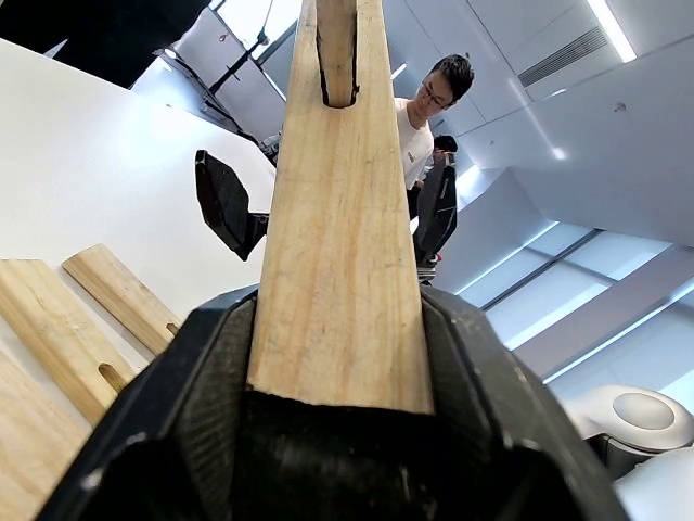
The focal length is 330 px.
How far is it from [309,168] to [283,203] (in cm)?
1.6

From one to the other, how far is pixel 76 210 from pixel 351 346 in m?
0.388

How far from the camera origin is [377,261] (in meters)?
0.089

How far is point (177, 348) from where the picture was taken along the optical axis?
0.199 ft

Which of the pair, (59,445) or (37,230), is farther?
(37,230)

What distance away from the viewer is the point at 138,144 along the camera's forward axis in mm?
538

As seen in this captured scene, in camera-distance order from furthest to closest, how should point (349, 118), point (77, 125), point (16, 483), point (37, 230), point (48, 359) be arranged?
point (77, 125)
point (37, 230)
point (48, 359)
point (16, 483)
point (349, 118)

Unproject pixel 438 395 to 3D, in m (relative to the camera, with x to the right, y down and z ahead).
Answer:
(0.019, 0.024, 0.066)

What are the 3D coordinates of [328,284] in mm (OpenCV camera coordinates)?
(-5, 2, 86)

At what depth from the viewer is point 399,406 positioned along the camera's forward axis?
6.9 cm

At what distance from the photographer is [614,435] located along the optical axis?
24.6cm

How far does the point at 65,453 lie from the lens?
17.9cm

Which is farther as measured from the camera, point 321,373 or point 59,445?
point 59,445

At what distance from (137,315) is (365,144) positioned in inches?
10.56

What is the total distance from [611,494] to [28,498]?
23.1 centimetres

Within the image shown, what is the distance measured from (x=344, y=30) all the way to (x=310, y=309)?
0.270 feet

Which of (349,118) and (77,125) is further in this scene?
(77,125)

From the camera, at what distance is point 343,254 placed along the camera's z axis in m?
0.091

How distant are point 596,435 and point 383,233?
27.5 centimetres

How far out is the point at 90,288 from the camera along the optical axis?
27.9cm

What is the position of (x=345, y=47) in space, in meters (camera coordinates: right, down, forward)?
(0.000, -0.071, 0.101)

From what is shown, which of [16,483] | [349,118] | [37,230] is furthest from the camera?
[37,230]

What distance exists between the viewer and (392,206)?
9.7 cm
